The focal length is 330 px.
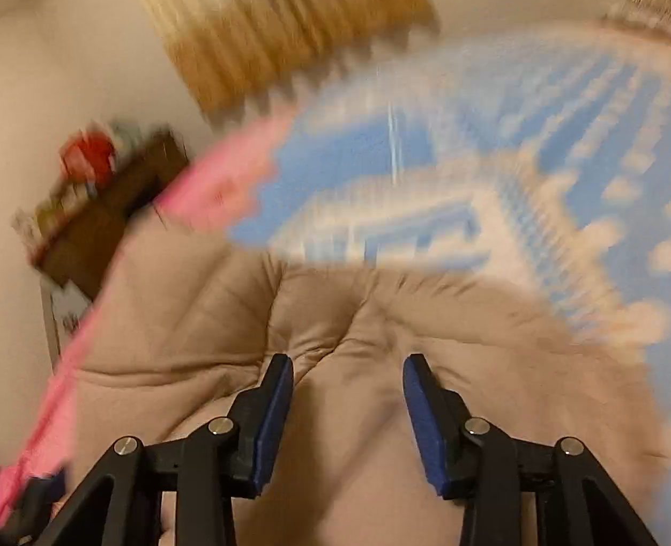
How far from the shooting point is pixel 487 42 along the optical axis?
0.740 metres

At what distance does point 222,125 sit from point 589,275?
7.275 ft

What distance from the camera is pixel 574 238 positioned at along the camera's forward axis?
0.198 metres

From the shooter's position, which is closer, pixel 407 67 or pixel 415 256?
pixel 415 256

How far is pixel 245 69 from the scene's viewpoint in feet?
5.243

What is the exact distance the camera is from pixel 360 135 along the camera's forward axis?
0.501m

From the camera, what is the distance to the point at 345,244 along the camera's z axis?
1.008ft

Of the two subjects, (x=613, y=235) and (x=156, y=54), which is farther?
(x=156, y=54)

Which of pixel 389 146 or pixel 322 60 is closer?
pixel 389 146

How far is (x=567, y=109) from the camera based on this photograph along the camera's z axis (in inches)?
12.21

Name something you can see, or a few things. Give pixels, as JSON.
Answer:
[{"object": "jacket", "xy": [343, 418]}, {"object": "blue spotted cover", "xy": [664, 177]}]

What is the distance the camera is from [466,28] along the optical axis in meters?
1.279

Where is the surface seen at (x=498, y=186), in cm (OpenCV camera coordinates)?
(15.1, -8.1, 27.4)

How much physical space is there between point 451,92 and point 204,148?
2011 mm

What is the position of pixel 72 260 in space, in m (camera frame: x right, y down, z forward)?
(-1.393, -0.069, 1.325)

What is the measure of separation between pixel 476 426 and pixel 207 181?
0.807 metres

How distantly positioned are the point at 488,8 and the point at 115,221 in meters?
2.272

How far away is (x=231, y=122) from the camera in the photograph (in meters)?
1.913
